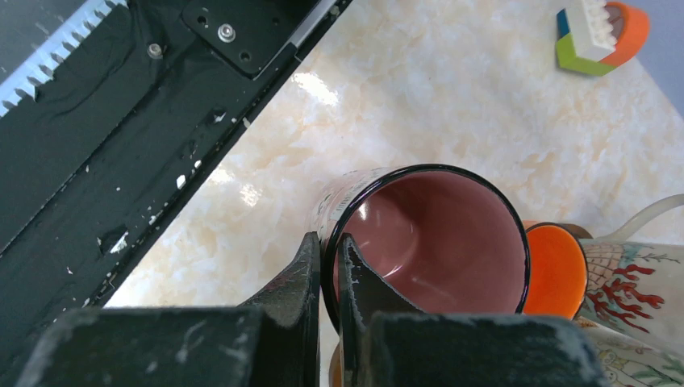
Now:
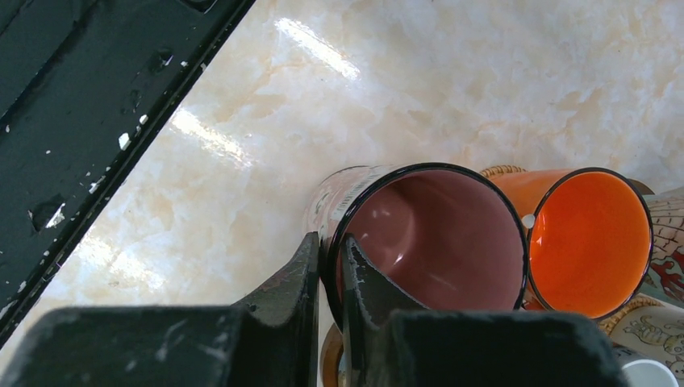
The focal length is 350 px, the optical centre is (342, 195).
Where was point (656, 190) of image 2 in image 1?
[593, 234]
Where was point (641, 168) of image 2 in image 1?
[583, 215]
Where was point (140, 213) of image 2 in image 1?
[189, 242]
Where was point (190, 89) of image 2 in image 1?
[237, 140]
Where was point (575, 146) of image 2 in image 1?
[534, 196]
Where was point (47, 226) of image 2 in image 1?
[111, 251]
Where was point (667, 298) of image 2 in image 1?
[599, 321]
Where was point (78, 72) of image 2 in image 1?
[149, 124]
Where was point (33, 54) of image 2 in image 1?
[115, 109]
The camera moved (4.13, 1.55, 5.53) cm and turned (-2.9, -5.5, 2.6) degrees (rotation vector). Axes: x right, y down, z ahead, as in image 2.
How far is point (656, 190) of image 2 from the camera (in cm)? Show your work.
In image 1: (593, 234)
Lens distortion: small
Without the rotation = (593, 234) rotated by (2.9, 5.5, -2.6) degrees = (648, 205)
Parallax in y = 205 − 190 = 15 px
Pixels from centre = 205 − 195 = 10 px
Depth = (focal length × move down − pixels from centre × move ahead) / parallax = (350 × 1.55 − 10 × 5.53) / 15 = (542.5 − 55.3) / 15 = 487.2 / 15 = 32.5 cm
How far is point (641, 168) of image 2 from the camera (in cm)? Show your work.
In image 1: (583, 215)
Lens distortion: small
Without the rotation = (583, 215) rotated by (2.9, 5.5, -2.6) degrees = (636, 186)
Parallax in y = 186 − 168 = 18 px
Pixels from centre = 186 − 195 = -9 px
Depth = (focal length × move down − pixels from centre × move ahead) / parallax = (350 × 1.55 − (-9) × 5.53) / 18 = (542.5 − (-49.77)) / 18 = 592.27 / 18 = 32.9 cm
